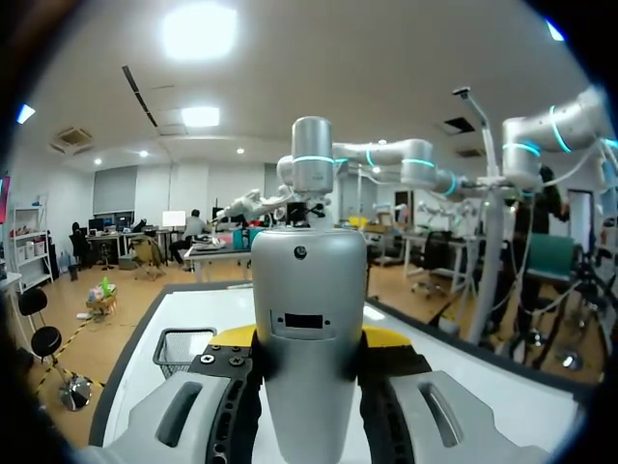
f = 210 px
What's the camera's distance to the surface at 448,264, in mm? I'd say 2520 mm.
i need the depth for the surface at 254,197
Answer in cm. Somewhere near 245.9 cm.
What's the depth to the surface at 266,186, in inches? Approximately 197.4 in.
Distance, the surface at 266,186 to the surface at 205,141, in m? The distance is about 2.052 m.
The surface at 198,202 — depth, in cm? 426.5 cm from the camera.
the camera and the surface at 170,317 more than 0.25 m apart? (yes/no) yes
